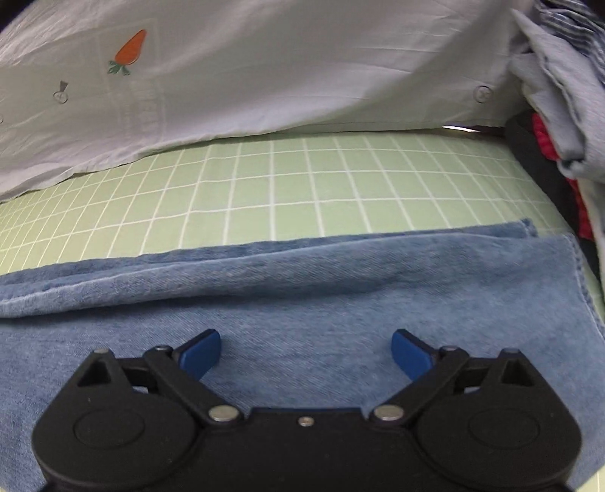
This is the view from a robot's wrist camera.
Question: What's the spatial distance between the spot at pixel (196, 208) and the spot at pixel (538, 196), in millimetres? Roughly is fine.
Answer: About 401 mm

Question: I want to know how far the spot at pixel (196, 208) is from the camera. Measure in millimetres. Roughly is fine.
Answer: About 234 mm

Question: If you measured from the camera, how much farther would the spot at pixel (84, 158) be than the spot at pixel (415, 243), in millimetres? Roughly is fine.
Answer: About 120 mm

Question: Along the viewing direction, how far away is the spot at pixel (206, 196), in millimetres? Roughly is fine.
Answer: About 245 mm

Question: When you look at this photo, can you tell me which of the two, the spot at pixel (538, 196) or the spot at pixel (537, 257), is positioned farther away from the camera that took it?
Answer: The spot at pixel (538, 196)

